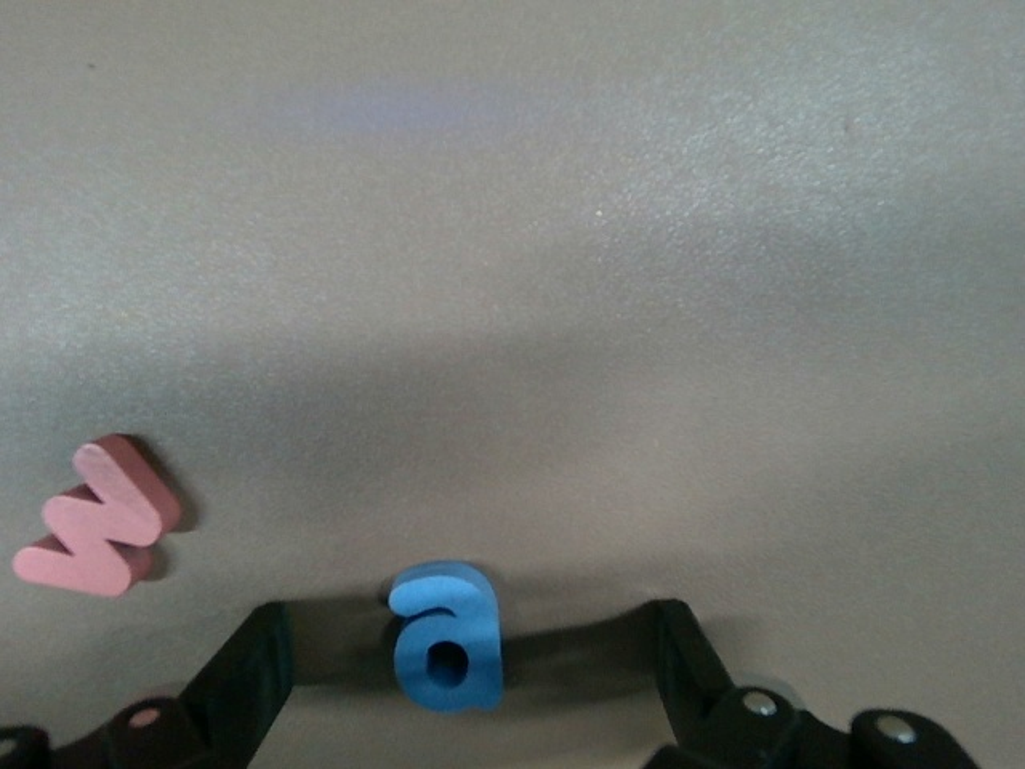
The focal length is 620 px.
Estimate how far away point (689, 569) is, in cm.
14.2
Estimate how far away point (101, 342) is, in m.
0.135
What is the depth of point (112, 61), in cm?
12.7
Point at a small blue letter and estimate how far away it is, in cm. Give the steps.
Location: (450, 640)
Edge pixels: (440, 561), (452, 710)
Size in pixels = sqrt((452 - 440)^2 + (710 - 561)^2) = 149 px
True size ≈ 3.3 cm
Distance from the camera = focal length * true size / size in pixels = 620 * 3.3 / 149 = 13.7 cm
